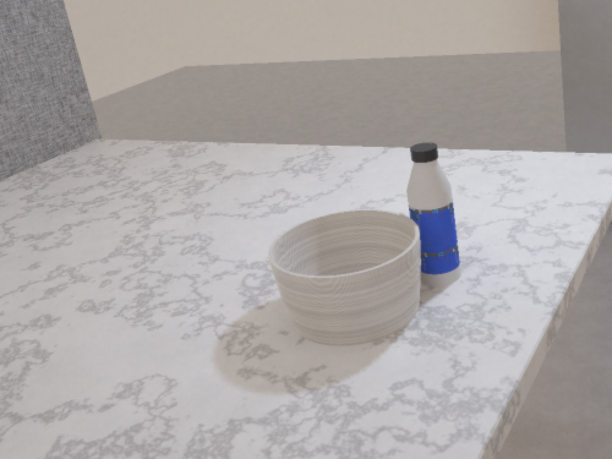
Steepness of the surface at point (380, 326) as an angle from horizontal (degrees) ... 80
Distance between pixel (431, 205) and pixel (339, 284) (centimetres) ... 15
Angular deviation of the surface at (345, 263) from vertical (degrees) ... 9
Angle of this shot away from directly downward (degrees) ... 67
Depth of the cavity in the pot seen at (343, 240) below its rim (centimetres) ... 8
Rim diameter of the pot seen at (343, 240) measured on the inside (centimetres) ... 15
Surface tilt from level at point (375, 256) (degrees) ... 81
